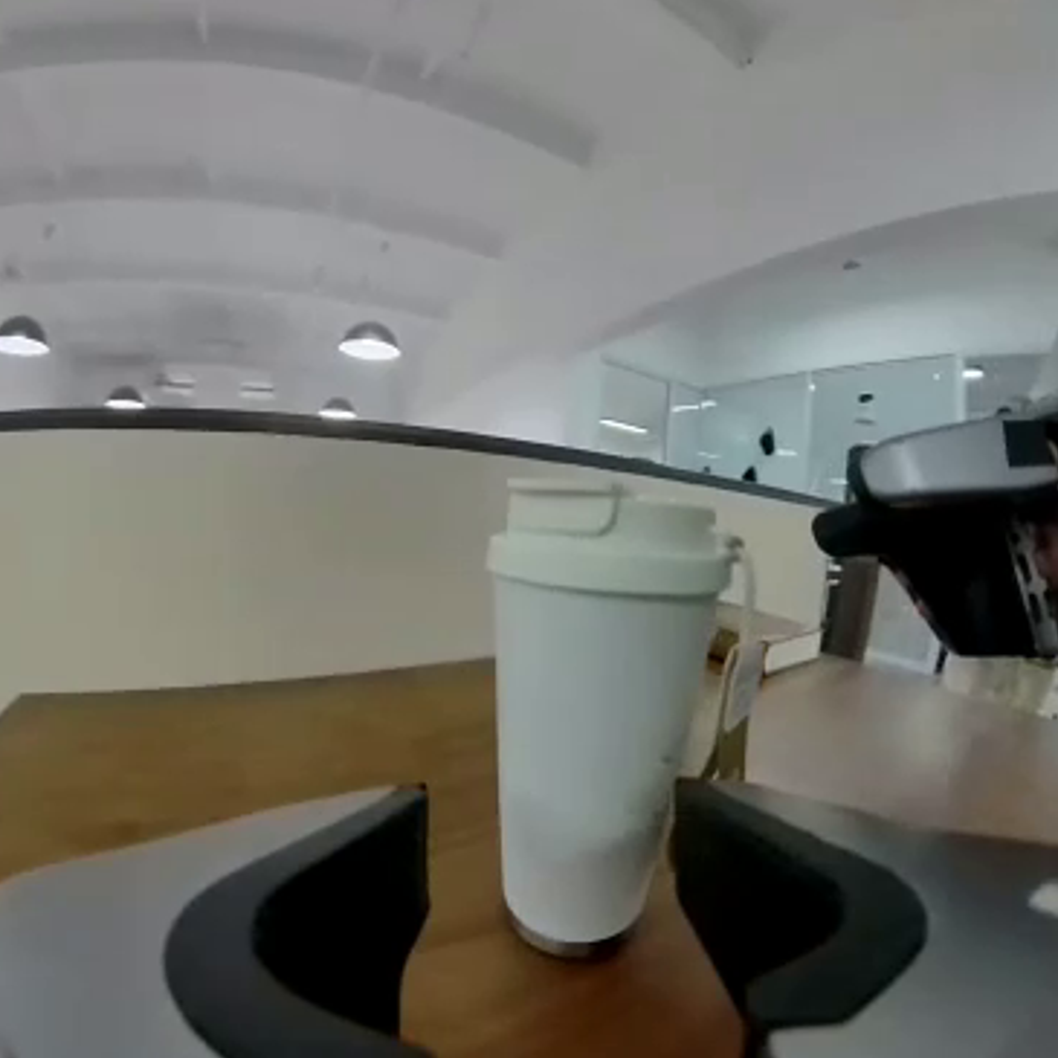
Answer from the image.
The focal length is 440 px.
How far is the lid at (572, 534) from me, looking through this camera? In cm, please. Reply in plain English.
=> The lid at (572, 534) is at a depth of 12.6 cm.
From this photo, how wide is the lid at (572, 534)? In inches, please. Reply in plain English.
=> The lid at (572, 534) is approximately 1.2 in in width.
